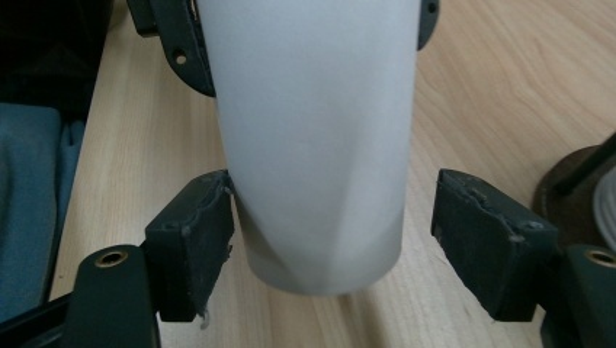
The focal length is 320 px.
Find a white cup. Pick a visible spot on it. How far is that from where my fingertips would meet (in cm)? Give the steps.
Where the fingertips would meet: at (332, 192), depth ~ 11.2 cm
White cup: at (313, 57), depth ~ 6.5 cm
Forward = object depth - fingertip depth = 6.5 - 11.2 = -4.7 cm
Right of the fingertips ~ -0.8 cm
Down from the fingertips ~ -3.1 cm
Straight-line distance = sqrt(forward**2 + right**2 + down**2) = sqrt((-4.7)**2 + (-0.8)**2 + (-3.1)**2) = 5.7 cm
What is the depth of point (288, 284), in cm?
10.3
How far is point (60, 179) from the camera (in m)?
0.208
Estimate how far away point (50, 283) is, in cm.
17.0
